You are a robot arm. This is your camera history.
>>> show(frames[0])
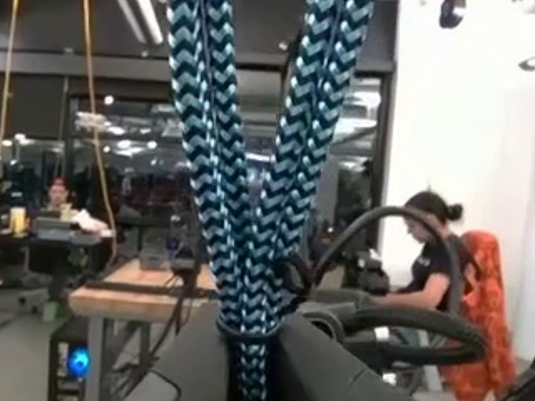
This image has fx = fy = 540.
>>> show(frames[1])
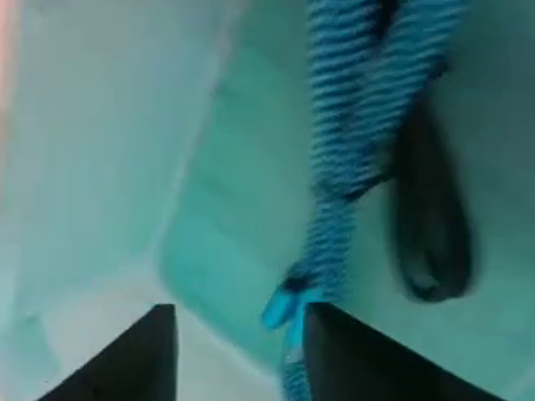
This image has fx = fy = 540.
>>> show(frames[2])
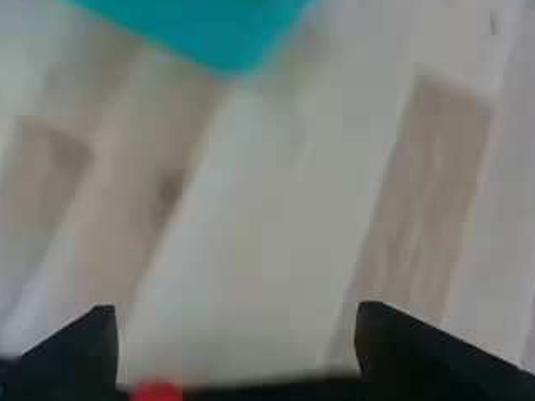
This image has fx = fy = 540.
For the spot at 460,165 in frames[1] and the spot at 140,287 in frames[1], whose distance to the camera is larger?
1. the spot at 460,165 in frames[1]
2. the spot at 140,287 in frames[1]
2
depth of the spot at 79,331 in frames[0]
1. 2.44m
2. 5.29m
1
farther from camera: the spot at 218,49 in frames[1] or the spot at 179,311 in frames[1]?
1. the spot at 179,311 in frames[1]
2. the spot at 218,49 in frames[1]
1
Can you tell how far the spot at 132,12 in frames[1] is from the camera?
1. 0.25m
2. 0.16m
2
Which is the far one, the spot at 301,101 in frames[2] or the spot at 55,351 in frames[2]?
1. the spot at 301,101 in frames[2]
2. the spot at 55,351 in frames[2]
1
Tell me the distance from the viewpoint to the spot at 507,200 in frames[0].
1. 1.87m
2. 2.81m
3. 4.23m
3
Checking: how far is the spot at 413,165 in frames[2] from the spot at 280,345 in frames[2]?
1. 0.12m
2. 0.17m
1
